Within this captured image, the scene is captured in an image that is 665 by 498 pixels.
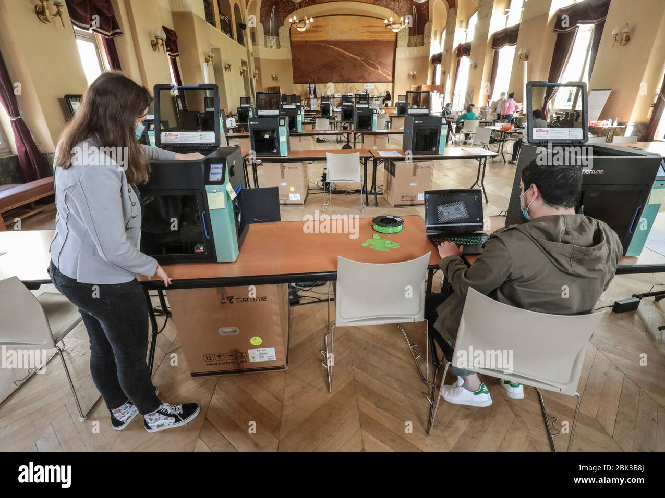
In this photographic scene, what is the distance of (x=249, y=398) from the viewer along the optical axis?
174cm

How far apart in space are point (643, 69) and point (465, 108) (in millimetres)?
6641

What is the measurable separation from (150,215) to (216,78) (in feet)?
38.1

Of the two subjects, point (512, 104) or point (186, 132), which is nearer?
point (186, 132)

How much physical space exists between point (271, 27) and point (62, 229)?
19.8 meters

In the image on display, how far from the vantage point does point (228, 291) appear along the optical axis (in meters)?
1.61

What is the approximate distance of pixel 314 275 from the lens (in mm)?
1473

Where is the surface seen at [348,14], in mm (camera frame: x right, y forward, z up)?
(848, 17475, 12360)

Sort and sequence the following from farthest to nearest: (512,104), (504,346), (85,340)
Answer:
(512,104) > (85,340) > (504,346)

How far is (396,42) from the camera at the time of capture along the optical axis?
1806 cm

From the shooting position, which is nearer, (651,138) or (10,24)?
(10,24)

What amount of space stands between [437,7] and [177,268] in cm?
2007

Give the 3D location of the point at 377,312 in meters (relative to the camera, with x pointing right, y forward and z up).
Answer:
(0.22, 1.62, -0.31)

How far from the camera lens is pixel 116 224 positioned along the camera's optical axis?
105 cm

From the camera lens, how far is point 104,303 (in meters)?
1.19

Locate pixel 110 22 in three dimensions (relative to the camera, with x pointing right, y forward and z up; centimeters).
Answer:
(-417, 619, 425)

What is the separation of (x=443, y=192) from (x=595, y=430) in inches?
52.9

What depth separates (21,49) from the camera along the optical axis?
4347mm

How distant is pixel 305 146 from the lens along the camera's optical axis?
23.2ft

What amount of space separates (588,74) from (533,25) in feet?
8.45

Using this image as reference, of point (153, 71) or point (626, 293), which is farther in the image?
point (153, 71)

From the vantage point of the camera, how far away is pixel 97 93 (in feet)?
3.33

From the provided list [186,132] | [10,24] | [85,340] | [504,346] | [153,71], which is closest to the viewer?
[504,346]
